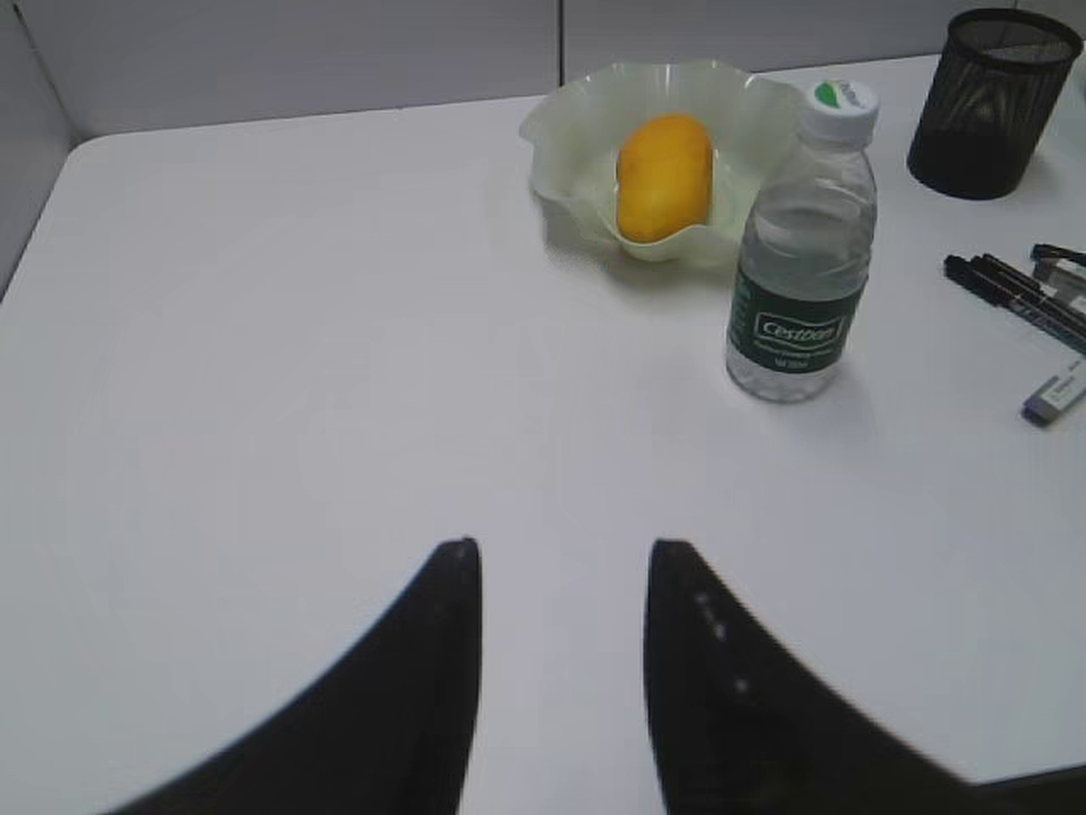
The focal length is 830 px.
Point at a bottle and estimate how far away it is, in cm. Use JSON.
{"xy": [805, 253], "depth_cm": 38.7}
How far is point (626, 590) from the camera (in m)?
0.380
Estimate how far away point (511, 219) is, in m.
0.575
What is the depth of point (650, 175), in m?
0.525
